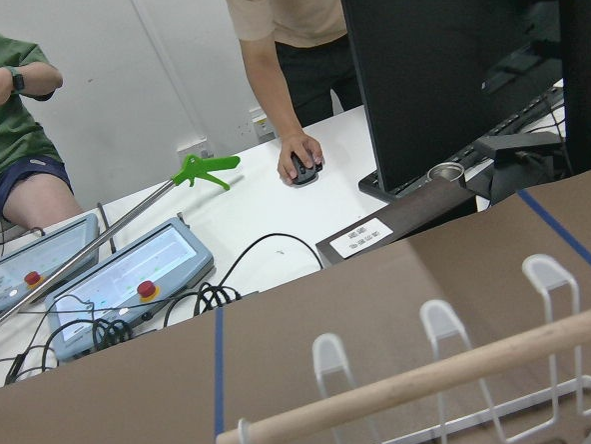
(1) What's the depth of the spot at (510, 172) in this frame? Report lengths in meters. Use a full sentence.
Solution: Looking through the camera, the spot at (510, 172) is about 0.693 meters away.
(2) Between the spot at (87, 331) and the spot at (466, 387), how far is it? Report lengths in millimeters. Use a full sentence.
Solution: In the real scene, the spot at (466, 387) and the spot at (87, 331) are separated by 610 millimeters, point to point.
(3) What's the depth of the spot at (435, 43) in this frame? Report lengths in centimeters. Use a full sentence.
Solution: The z-distance from the camera to the spot at (435, 43) is 53.1 centimeters.
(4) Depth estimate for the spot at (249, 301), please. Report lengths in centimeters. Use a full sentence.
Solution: The distance from the camera to the spot at (249, 301) is 57.3 centimeters.
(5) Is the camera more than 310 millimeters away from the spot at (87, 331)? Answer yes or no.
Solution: Yes.
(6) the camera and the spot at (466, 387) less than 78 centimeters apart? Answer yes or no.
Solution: Yes.
